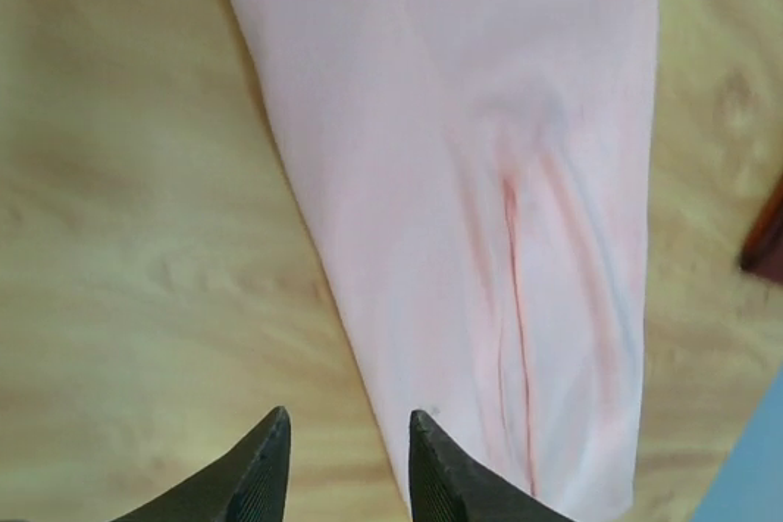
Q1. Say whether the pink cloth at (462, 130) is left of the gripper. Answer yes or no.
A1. No.

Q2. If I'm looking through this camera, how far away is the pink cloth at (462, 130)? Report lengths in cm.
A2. 26.2cm.

